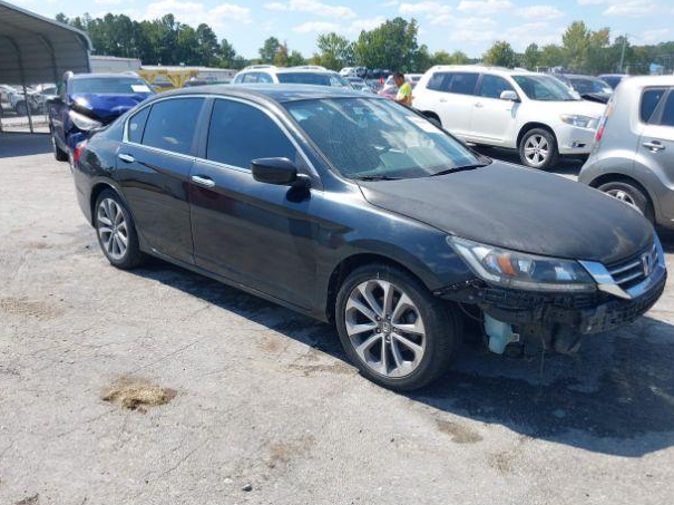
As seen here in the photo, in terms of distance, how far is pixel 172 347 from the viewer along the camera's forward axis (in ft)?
13.6

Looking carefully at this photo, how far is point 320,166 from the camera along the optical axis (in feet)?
12.4

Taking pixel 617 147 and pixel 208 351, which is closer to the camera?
pixel 208 351

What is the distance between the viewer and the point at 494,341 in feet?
10.8

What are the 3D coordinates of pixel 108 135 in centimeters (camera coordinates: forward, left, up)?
(555, 206, 106)

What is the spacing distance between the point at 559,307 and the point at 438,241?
682 mm

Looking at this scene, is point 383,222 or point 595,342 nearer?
point 383,222

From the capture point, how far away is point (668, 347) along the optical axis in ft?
13.4

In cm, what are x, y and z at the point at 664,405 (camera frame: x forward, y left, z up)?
(338, -181, -84)

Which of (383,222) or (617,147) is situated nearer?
(383,222)

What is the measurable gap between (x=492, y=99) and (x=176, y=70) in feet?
119

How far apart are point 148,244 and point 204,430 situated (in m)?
2.38

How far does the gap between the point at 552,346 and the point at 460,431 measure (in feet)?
2.12

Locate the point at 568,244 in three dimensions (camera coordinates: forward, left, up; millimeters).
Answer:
(3190, -1207, 41)

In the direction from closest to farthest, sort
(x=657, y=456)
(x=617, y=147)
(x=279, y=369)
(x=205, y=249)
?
(x=657, y=456) < (x=279, y=369) < (x=205, y=249) < (x=617, y=147)

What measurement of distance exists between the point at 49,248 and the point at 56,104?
6.73 meters

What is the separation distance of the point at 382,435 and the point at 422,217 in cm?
116

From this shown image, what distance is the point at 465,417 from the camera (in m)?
3.30

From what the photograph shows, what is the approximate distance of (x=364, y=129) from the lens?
4228 millimetres

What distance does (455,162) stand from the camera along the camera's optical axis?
14.2ft

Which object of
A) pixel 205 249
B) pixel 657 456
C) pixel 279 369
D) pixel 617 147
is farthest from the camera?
pixel 617 147

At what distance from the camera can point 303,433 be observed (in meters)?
3.18

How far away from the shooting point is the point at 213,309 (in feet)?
15.7
